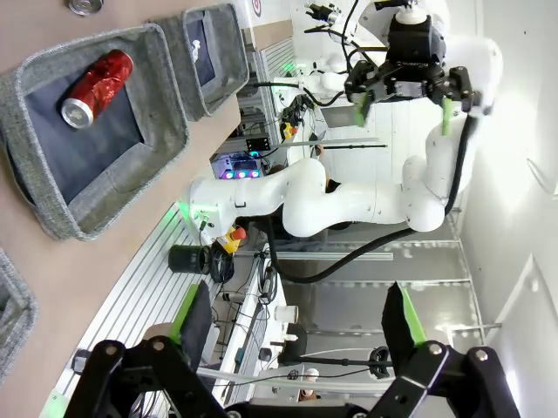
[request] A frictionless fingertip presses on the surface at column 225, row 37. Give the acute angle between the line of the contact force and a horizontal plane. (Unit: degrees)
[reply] Approx. 2 degrees
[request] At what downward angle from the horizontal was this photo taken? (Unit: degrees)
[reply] Approx. 15 degrees
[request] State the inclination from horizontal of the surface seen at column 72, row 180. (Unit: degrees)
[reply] Approx. 2 degrees
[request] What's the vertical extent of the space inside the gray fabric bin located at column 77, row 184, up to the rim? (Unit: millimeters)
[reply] Approx. 74 millimeters
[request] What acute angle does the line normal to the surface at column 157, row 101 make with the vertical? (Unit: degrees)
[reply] Approx. 89 degrees
